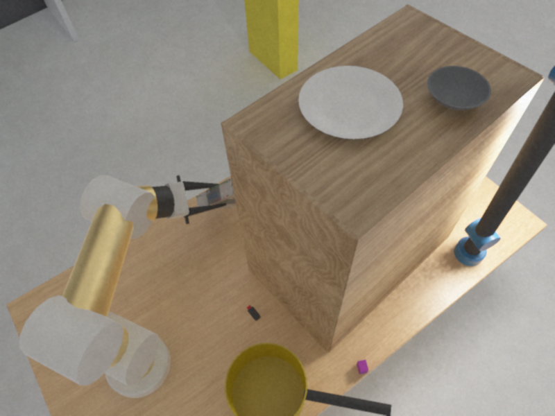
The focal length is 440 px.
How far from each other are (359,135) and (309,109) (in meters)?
0.093

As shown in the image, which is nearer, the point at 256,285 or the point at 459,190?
the point at 459,190

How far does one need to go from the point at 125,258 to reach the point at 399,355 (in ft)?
3.453

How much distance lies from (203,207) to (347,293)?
46.5 centimetres

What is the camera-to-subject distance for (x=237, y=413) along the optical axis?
3.165 ft

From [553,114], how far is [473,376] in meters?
1.193

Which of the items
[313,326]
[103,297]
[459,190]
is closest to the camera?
[103,297]

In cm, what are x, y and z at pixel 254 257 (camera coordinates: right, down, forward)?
(-5.3, 11.6, 103.3)

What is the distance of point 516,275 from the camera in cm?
179.9

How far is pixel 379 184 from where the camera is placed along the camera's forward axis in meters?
0.630

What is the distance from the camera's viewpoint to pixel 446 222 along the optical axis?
100.1 cm

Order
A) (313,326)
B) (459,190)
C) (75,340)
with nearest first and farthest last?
(75,340), (459,190), (313,326)

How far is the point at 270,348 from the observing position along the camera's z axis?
38.50 inches

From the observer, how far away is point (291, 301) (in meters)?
1.015

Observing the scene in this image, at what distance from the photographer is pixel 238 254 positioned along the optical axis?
3.875ft

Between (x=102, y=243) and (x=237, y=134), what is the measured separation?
362mm

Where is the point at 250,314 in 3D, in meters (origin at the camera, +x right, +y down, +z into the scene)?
(-0.067, 0.260, 1.085)

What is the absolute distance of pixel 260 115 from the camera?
28.01 inches

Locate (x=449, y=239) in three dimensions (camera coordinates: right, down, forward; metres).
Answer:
(0.460, 0.085, 1.189)

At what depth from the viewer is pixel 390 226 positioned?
25.85 inches

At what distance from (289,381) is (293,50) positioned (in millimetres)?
1852

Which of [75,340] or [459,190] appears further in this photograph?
[459,190]

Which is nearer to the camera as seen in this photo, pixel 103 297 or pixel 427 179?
pixel 427 179
